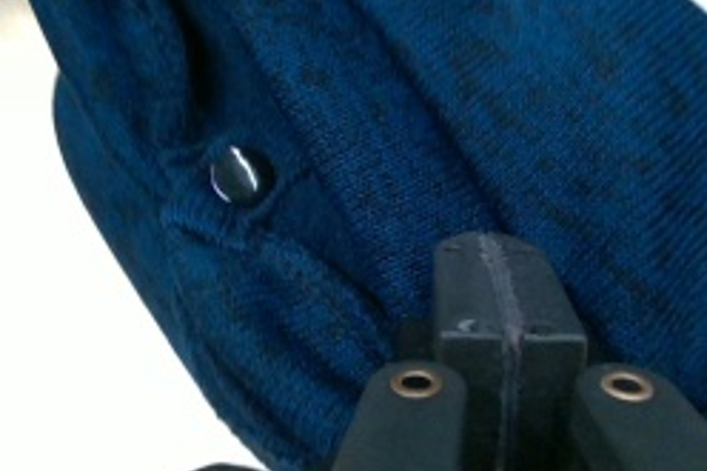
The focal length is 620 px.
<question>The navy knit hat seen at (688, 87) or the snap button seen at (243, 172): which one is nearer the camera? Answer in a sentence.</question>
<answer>From the camera's viewpoint, the closer of the navy knit hat seen at (688, 87) and the snap button seen at (243, 172) is the navy knit hat.</answer>
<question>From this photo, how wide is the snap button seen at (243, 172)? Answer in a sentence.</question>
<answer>Width-wise, the snap button seen at (243, 172) comes in at 1.3 cm.</answer>
